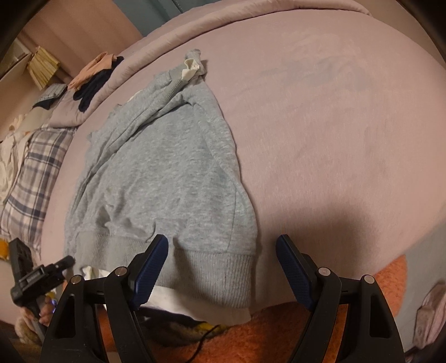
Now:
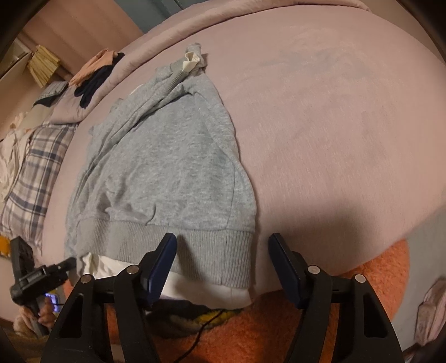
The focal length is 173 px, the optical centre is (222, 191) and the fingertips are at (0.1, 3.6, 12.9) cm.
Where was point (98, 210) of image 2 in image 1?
[97, 225]
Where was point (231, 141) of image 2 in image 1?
[232, 159]
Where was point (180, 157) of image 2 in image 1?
[179, 173]
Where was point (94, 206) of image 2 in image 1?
[93, 220]
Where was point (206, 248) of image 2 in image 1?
[206, 270]
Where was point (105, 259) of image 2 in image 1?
[105, 273]
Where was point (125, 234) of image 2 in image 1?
[126, 251]
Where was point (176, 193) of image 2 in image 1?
[176, 211]
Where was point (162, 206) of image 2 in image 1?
[162, 224]
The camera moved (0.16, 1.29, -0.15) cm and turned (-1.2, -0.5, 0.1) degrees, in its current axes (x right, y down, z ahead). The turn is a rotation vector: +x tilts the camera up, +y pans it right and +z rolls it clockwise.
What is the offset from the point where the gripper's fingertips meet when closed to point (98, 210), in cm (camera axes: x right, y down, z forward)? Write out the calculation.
Same point in image 1: (97, 225)
Lens distortion: too large to triangulate
Estimated depth ≈ 15.9 cm
Right of the camera ≈ -14.2 cm
Down from the camera ≈ 2.2 cm
Offset = (right, down, depth) - fingertips = (-14.2, 2.2, 15.9) - (0.1, 3.6, 12.9) = (-14.3, -1.4, 3.0) cm
Between the fingers? no
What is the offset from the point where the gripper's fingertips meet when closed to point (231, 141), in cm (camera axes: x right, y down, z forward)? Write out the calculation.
Same point in image 1: (232, 159)
Lens distortion: too large to triangulate
Estimated depth ≈ 14.6 cm
Right of the camera ≈ 0.7 cm
Down from the camera ≈ -4.4 cm
Offset = (right, down, depth) - fingertips = (0.7, -4.4, 14.6) - (0.1, 3.6, 12.9) = (0.6, -8.0, 1.7) cm
Between the fingers? no
